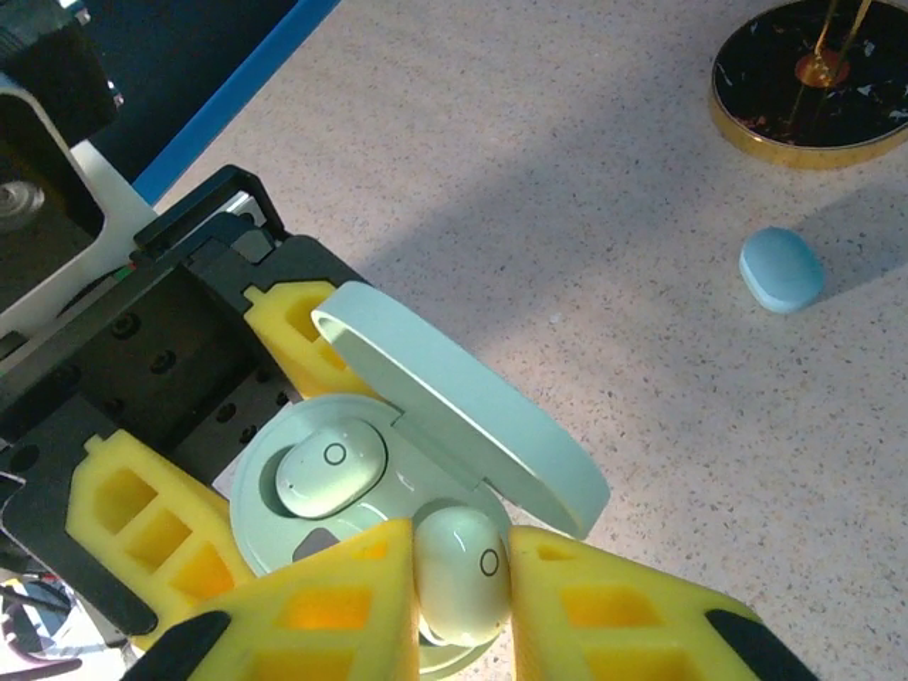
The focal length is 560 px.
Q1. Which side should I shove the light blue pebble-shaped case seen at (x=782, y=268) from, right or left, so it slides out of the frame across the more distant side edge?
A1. right

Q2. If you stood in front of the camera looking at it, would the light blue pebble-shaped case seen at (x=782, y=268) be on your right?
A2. no

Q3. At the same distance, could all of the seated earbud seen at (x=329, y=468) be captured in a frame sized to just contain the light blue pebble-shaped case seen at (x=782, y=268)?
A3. yes

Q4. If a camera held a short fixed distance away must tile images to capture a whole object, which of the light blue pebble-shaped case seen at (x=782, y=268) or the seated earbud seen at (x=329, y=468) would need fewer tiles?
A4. the seated earbud

